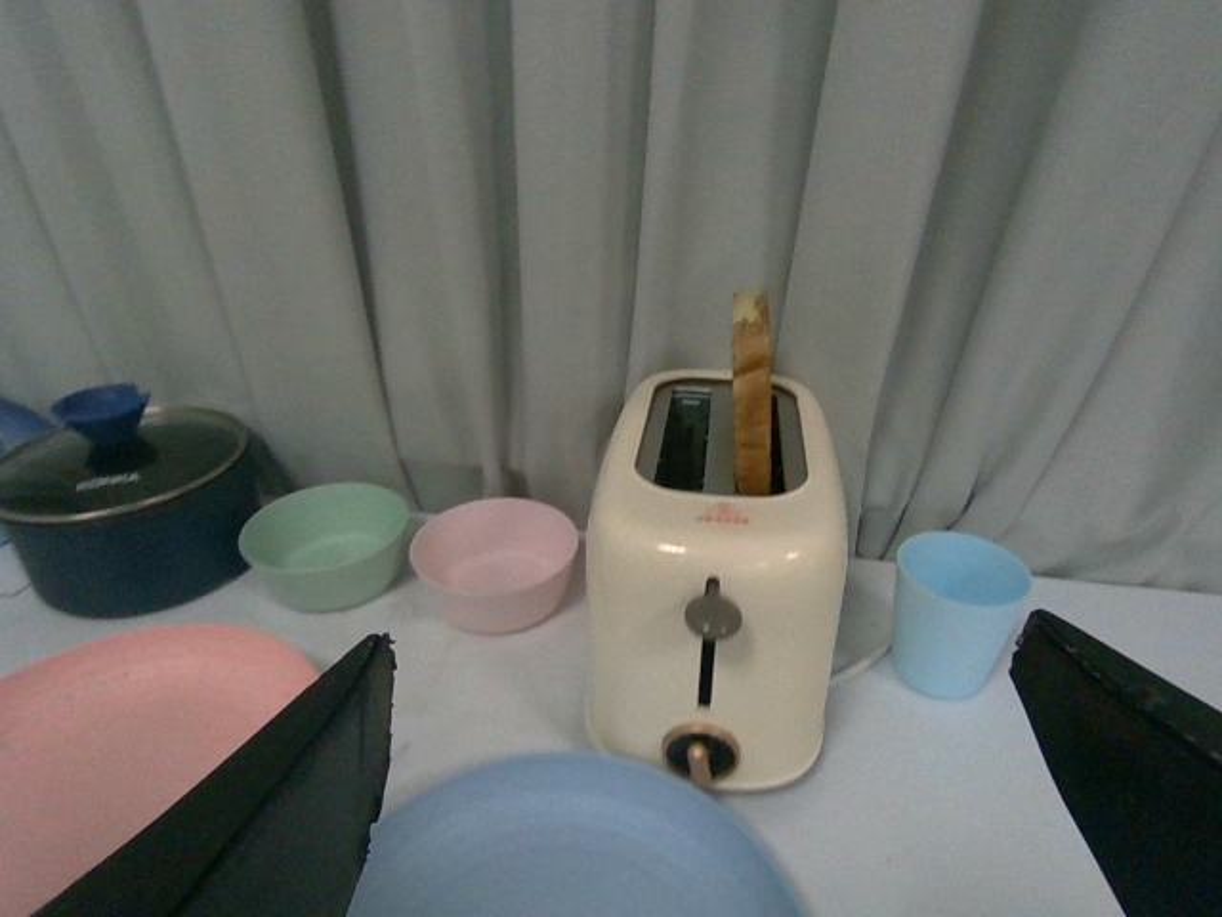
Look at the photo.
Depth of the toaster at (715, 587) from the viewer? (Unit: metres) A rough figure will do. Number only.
0.33

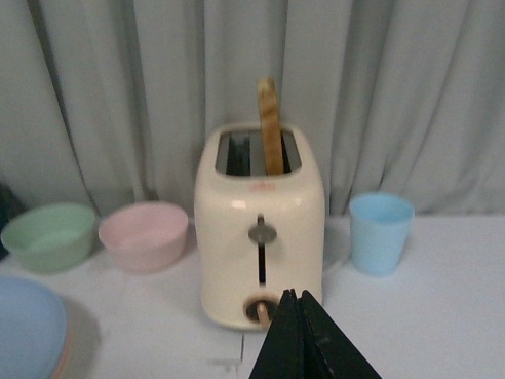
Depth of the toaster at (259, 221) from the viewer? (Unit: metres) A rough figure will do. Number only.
0.36

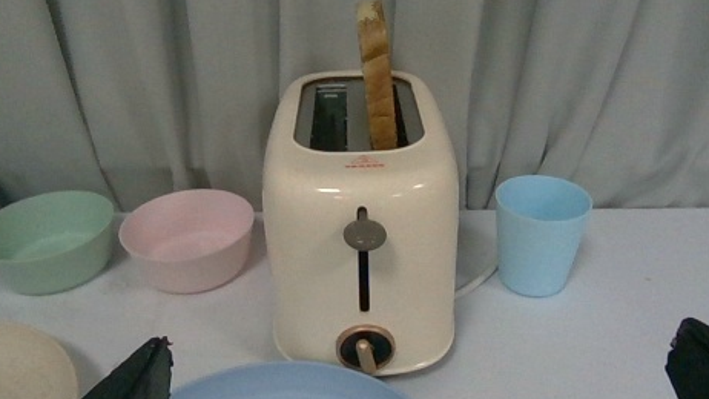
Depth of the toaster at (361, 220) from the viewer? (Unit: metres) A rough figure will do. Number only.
0.35

